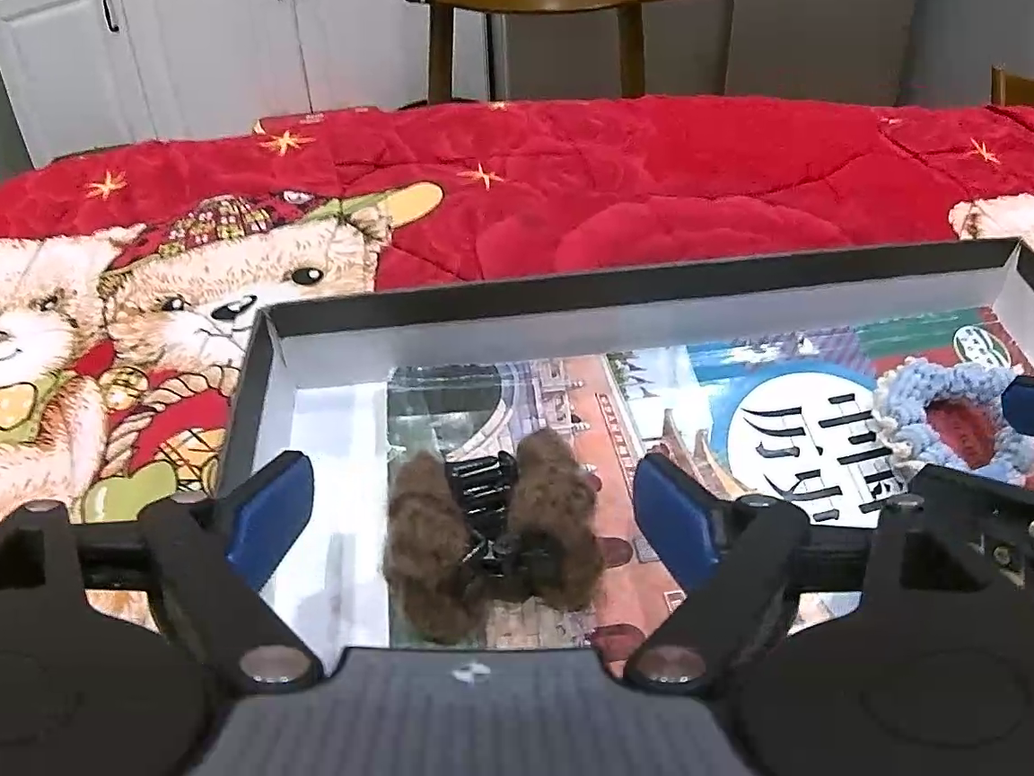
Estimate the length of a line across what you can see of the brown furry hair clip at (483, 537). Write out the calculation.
True span ≈ 5.0 cm
Edge pixels: (384, 557), (592, 517)
Span in pixels = √((592 − 384)² + (557 − 517)²) = 212 px
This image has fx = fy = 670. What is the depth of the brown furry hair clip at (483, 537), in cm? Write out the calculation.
Distance = focal length × true span ÷ span in pixels = 670 × 5.0 ÷ 212 = 15.8 cm
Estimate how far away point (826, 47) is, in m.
1.193
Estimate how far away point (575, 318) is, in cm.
22.8
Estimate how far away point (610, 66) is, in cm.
121.3
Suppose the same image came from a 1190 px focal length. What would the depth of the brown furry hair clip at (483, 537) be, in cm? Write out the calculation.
Distance = focal length × true span ÷ span in pixels = 1190 × 5.0 ÷ 212 = 28.1 cm
